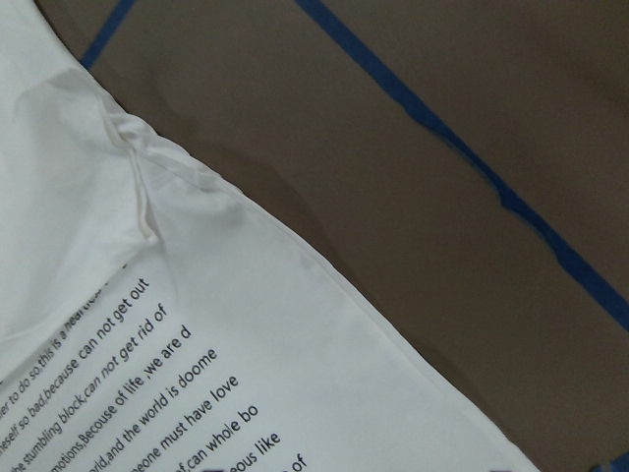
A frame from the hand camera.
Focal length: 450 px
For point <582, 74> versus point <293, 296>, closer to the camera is point <582, 74>.
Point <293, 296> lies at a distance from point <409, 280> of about 2.8 in.
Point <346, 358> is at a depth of 10.6 in.
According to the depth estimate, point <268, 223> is 10.8 in from the camera.
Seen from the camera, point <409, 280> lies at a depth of 10.1 in.
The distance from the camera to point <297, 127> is 10.5 in.
